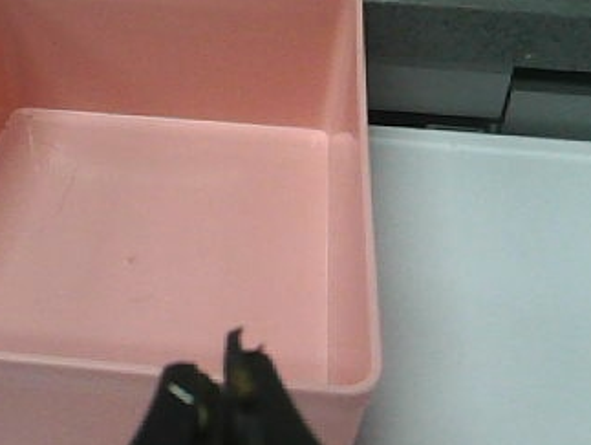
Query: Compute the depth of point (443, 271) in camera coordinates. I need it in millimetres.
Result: 521 millimetres or so.
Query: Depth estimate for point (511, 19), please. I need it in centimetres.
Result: The depth is 57.4 centimetres.
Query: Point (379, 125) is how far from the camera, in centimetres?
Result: That's 64.5 centimetres.
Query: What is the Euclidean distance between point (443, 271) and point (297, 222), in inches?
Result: Roughly 3.5 inches.
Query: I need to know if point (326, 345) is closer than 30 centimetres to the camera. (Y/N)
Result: N.
